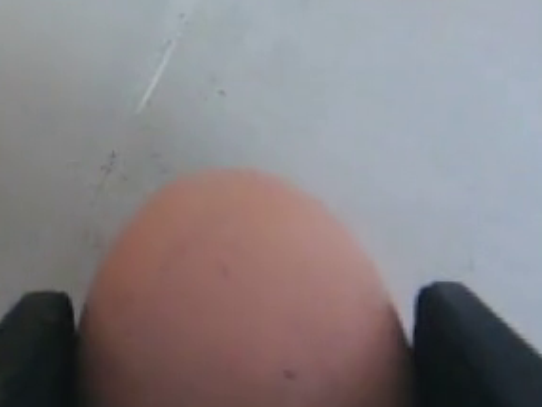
closer to viewer the gripped egg seen at (244, 326) vs the spot at pixel (156, 88) = the gripped egg seen at (244, 326)
the spot at pixel (466, 115) rearward offset from the spot at pixel (444, 347) = 4.0 cm
the spot at pixel (518, 198) distance from viewpoint = 14.4 cm
the spot at pixel (111, 278) observed depth = 11.1 cm
camera range to the spot at pixel (84, 143) = 15.5 cm
the spot at pixel (326, 246) camera range = 11.2 cm
